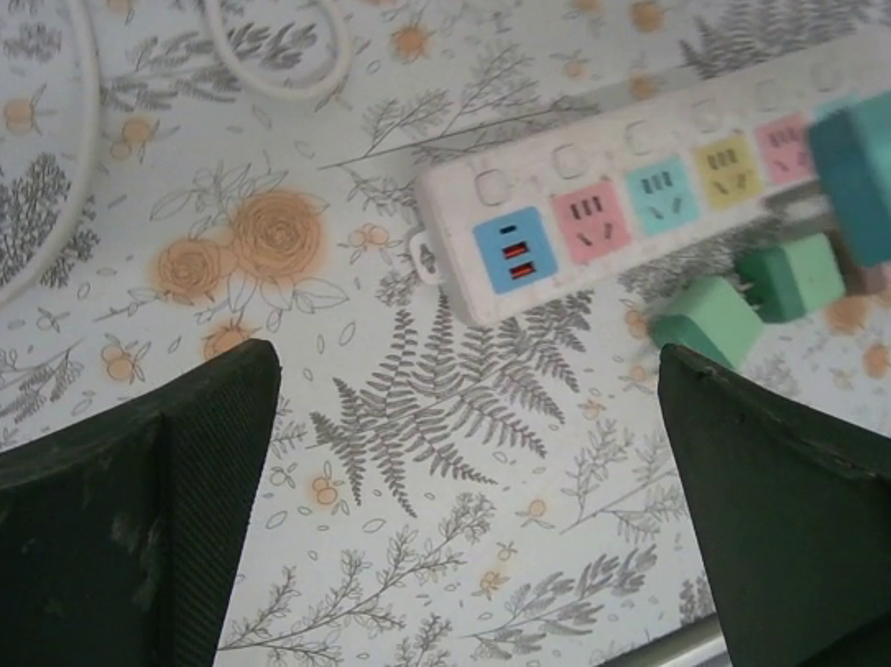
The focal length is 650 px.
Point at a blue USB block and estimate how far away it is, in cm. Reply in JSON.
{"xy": [512, 240], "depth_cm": 30.3}
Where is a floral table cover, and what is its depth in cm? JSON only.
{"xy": [469, 503], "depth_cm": 32.0}
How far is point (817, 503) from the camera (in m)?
0.082
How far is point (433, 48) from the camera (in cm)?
33.1
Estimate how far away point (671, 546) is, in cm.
34.7
